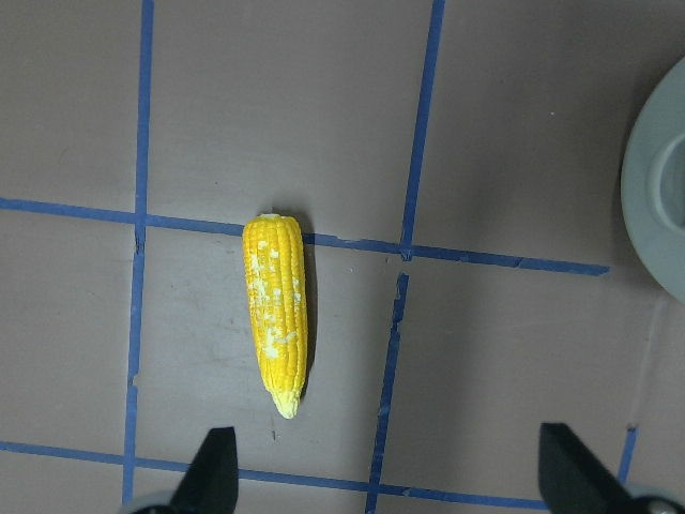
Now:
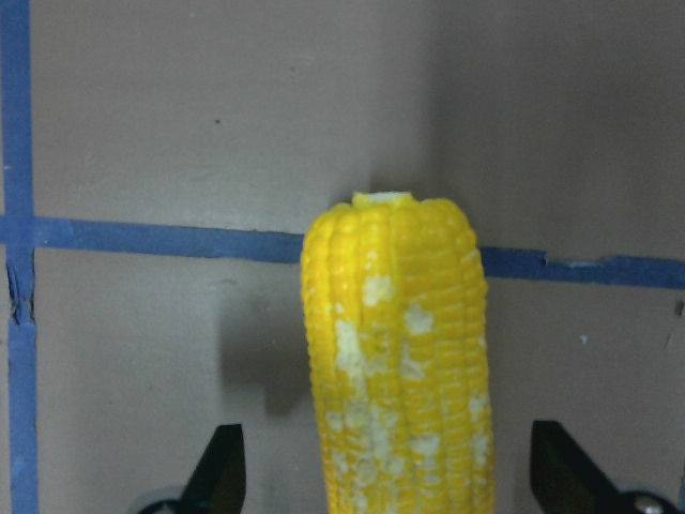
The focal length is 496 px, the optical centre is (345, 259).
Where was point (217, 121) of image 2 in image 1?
[216, 183]
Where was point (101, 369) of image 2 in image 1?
[168, 273]
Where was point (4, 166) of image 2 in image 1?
[136, 195]
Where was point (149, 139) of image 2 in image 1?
[191, 188]
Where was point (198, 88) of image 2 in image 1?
[210, 170]
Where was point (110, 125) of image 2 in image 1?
[177, 182]
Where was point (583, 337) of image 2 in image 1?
[351, 269]
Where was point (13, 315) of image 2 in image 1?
[136, 250]
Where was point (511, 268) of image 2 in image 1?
[324, 242]
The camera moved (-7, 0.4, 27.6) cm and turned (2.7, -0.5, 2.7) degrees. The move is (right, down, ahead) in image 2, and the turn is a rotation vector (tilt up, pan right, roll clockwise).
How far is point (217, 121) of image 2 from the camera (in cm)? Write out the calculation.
In image 1: (216, 183)
Lens distortion: small
With the camera's turn undone = (216, 183) rotated by (-2.7, 0.5, -2.7) degrees = (218, 213)
Shift in y = 213 - 121 = 92 px
Pixels from centre = 213 - 259 = -46 px
Depth = (focal length * move down - pixels from centre * move ahead) / shift = (496 * 0.4 - (-46) * 27.6) / 92 = (198.4 - (-1269.6)) / 92 = 1468 / 92 = 16.0 cm
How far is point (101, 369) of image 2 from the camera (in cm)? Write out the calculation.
In image 1: (168, 273)
Lens distortion: small
With the camera's turn undone = (168, 273) rotated by (-2.7, 0.5, -2.7) degrees = (174, 305)
Shift in x = 174 - 101 = 73 px
Pixels from centre = 174 - 345 = -171 px
Depth = (focal length * move right - pixels from centre * move ahead) / shift = (496 * (-7) - (-171) * 27.6) / 73 = (-3472 - (-4719.6)) / 73 = 1247.6 / 73 = 17.1 cm
